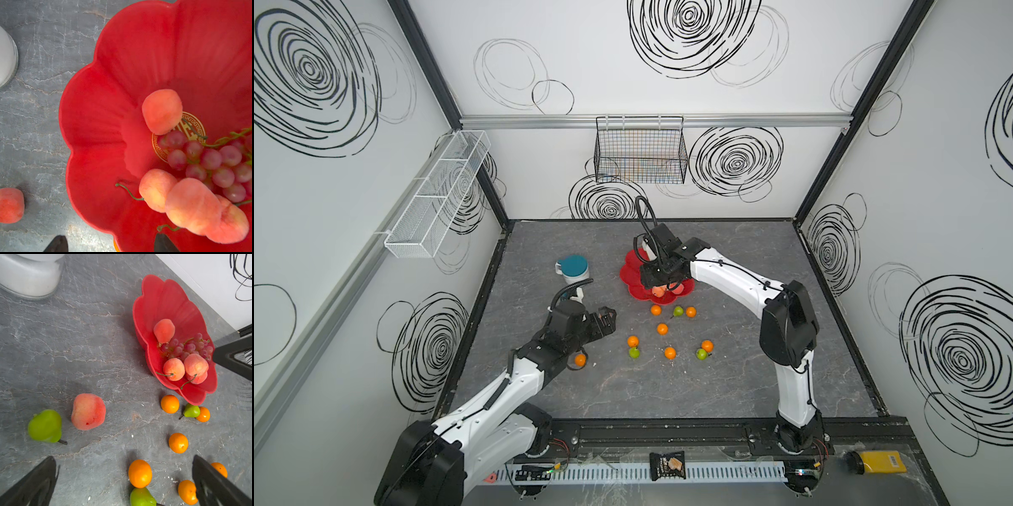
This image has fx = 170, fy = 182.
Operator: State the lateral offset of the red scalloped fruit bowl located at (212, 51) with respect to the gripper tips. Report lengths in centimetres. Positive means right.
Robot: 10.9
Operator: How far is it, along the gripper's heading, from the fingertips to the red scalloped fruit bowl located at (212, 51)? Report lengths in centimetres.
Robot: 13.4
Operator: Does the hand have to go higher or lower in its camera image to point at the red scalloped fruit bowl located at (212, 51)?
Robot: up
